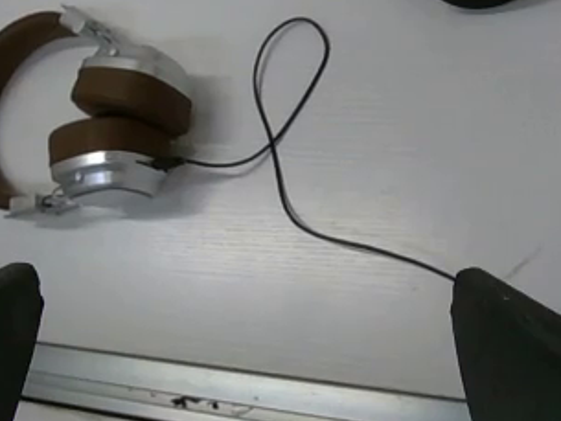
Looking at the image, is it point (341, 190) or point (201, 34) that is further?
point (201, 34)

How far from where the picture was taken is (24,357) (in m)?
0.143

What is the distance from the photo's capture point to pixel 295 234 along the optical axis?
1.534 ft

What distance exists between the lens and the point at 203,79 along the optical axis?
0.511m

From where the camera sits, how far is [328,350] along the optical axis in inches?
17.65

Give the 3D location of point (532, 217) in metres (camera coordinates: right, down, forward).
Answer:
(0.144, 0.004, 0.416)

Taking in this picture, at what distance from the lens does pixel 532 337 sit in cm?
10.5

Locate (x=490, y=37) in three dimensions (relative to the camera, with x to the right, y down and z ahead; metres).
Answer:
(0.129, -0.106, 0.442)

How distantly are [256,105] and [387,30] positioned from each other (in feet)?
0.329

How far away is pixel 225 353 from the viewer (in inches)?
18.60

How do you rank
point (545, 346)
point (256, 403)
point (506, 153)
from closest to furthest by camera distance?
point (545, 346) < point (506, 153) < point (256, 403)

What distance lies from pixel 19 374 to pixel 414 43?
0.373m

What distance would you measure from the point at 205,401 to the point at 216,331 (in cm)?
4.5

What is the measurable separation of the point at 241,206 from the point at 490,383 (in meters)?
0.366

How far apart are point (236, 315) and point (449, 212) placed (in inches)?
5.97

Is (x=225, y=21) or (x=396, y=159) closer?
(x=396, y=159)

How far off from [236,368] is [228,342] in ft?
0.056

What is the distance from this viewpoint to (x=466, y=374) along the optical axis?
14.1 centimetres

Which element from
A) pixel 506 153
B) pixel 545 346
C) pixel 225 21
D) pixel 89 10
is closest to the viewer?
pixel 545 346

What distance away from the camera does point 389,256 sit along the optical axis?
44.3 centimetres

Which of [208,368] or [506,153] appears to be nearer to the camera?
[506,153]

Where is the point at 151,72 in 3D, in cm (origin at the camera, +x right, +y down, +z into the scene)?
(-8.3, -8.9, 46.2)

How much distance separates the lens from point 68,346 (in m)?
0.517
